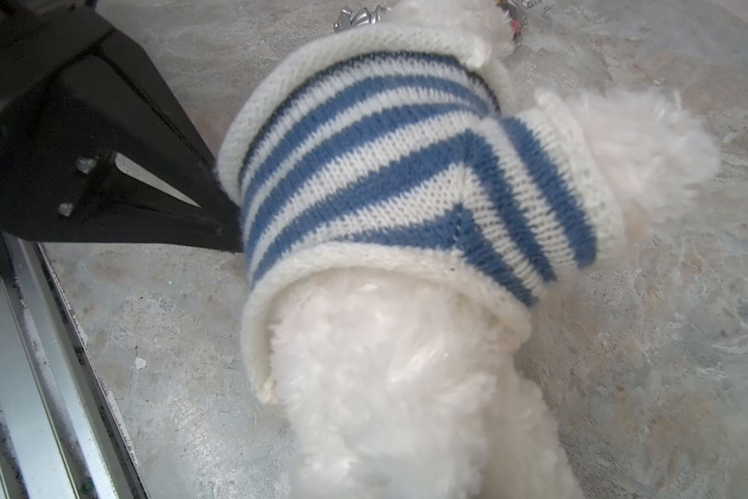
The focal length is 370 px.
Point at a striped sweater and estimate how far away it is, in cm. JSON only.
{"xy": [378, 168], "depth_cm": 8.7}
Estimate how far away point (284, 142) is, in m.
0.098
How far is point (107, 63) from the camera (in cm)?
12.0
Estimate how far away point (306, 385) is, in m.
0.095
